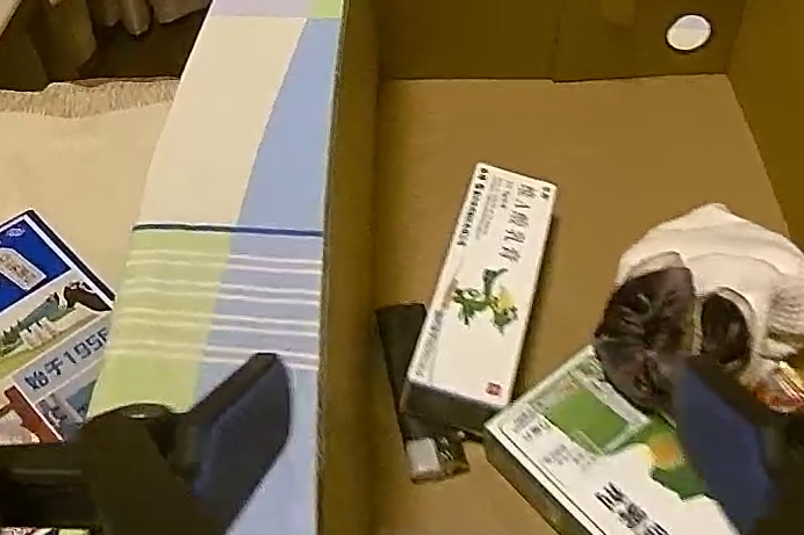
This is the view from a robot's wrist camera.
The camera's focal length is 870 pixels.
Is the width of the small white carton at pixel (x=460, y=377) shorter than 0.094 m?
yes
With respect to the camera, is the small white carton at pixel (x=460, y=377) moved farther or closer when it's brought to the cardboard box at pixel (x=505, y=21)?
farther
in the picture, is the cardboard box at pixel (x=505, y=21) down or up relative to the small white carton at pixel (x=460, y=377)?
up
